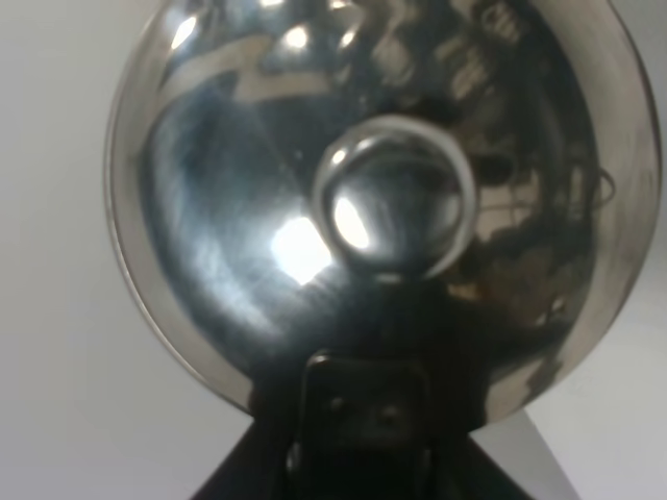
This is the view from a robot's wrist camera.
Which has the larger depth value, pixel (11, 392) or pixel (521, 453)? Answer: pixel (521, 453)
I'm checking: pixel (1, 343) further than 0.11 m from the camera? (yes/no) Answer: yes
distance camera pixel (570, 433)
(Unit: m) Just the number. Answer: 0.302
